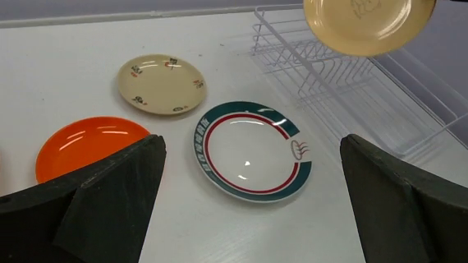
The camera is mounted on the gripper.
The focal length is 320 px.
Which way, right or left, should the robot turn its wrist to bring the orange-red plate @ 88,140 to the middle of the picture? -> Left
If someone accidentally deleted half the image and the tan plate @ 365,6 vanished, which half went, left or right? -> Right
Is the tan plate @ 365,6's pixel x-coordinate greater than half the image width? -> Yes
